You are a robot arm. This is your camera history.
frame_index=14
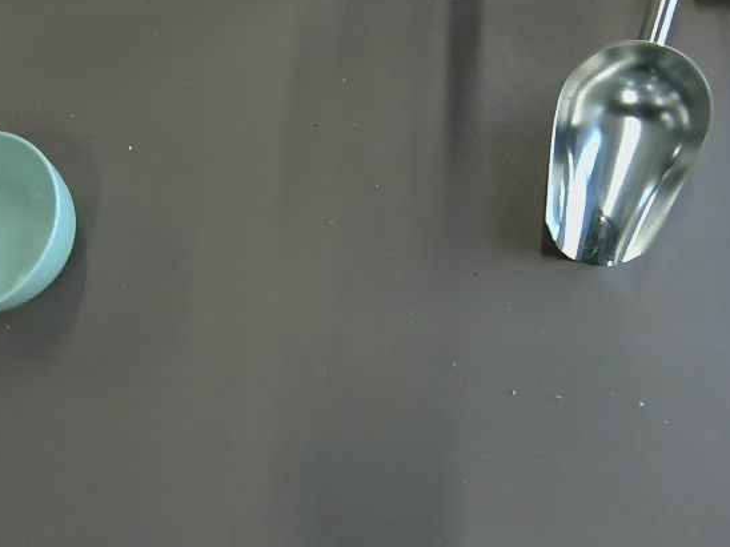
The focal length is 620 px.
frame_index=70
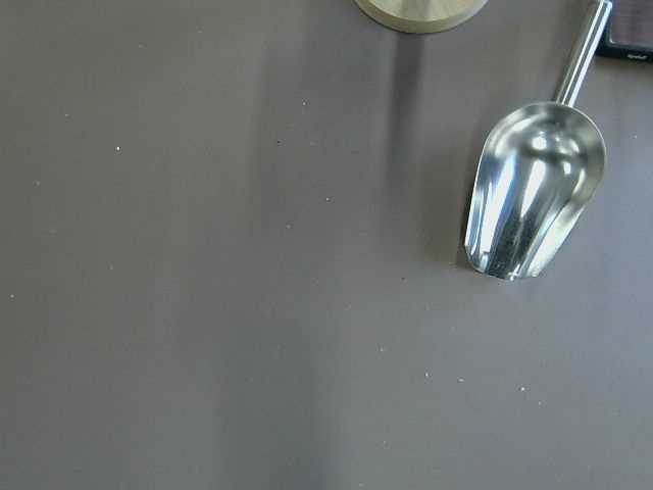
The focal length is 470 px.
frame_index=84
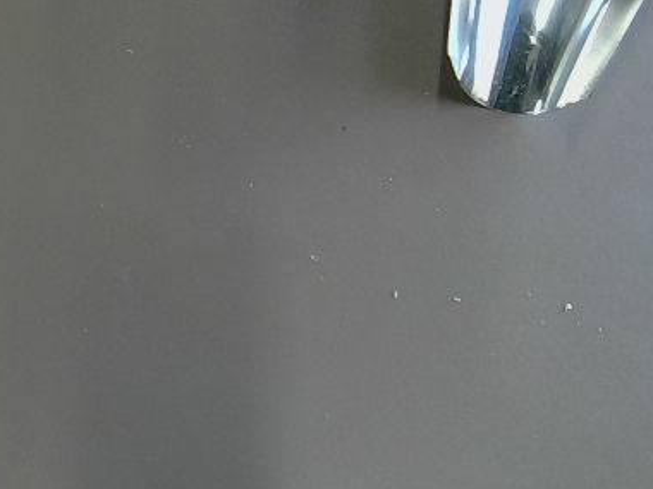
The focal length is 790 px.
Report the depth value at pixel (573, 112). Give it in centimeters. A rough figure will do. 38
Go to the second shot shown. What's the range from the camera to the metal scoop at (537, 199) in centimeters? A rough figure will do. 40
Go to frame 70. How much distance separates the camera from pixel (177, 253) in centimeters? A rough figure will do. 42
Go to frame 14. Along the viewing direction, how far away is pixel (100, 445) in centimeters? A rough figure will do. 44
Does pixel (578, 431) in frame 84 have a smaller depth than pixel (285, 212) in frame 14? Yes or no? Yes.
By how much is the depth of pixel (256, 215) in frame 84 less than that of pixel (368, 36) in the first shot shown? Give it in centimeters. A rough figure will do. 10
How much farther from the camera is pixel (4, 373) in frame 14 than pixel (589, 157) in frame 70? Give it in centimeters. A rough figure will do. 8
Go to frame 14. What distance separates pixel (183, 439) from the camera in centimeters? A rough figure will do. 43
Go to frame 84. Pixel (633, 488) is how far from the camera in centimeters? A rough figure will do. 38
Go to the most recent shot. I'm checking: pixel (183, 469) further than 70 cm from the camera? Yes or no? No.
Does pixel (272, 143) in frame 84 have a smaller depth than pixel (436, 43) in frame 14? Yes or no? Yes.
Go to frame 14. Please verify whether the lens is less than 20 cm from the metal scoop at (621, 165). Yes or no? No.
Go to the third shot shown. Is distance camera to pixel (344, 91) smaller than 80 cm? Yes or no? Yes.
